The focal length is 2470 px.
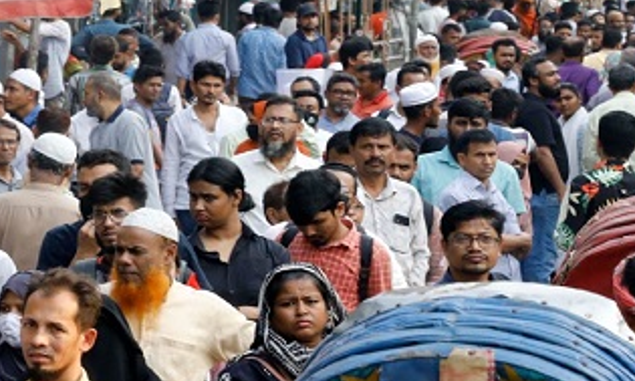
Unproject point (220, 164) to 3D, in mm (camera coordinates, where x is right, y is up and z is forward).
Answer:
(-352, 95, 8984)

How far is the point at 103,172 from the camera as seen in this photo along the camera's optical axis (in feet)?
32.3

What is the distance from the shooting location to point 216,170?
8967mm

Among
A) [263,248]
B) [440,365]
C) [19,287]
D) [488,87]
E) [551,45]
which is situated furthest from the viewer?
[551,45]

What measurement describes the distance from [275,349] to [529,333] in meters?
1.66

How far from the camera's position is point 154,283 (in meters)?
7.72

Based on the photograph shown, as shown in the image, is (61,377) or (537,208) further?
(537,208)

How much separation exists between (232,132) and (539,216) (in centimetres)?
223

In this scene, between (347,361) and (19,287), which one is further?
(19,287)

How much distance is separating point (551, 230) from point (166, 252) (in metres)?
7.30

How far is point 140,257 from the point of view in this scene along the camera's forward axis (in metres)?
7.70

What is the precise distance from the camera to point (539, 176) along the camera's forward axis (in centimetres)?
1513

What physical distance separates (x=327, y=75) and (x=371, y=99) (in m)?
2.48

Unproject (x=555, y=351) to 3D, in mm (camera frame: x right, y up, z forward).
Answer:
(540, -366, 5611)

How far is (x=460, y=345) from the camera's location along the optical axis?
564cm

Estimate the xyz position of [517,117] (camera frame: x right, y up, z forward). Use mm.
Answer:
(1184, 431, 14707)

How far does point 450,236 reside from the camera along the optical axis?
8646 millimetres

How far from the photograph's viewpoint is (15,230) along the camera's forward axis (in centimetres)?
996

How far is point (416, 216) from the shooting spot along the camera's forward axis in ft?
35.1

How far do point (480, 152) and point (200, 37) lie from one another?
31.6 feet

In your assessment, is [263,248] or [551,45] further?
[551,45]

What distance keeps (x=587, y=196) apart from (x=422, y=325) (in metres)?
5.82

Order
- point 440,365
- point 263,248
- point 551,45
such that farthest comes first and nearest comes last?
point 551,45
point 263,248
point 440,365
